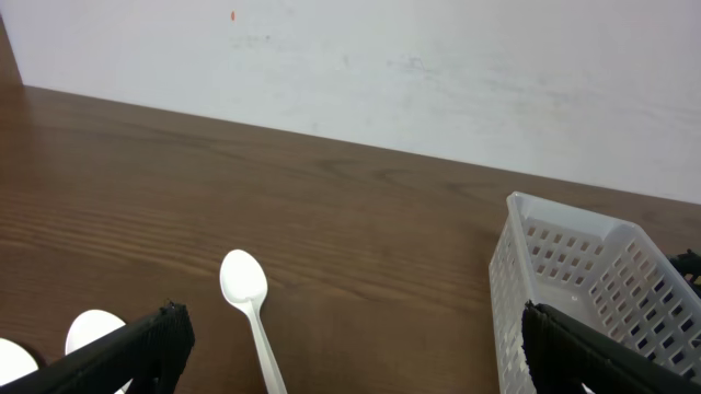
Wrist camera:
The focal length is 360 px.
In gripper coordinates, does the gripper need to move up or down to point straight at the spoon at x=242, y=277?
Down.

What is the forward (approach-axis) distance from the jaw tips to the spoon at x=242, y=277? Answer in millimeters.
175mm.

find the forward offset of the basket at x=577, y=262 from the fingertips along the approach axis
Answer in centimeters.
23.1cm.

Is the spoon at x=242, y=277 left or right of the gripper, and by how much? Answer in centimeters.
Left: 9.5cm.

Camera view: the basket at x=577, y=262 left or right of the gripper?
Right.

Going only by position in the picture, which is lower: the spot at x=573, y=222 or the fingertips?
The fingertips.

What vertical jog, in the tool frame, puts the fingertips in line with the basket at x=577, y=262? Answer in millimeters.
Down: 150mm.

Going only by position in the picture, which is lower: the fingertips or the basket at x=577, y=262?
The fingertips.

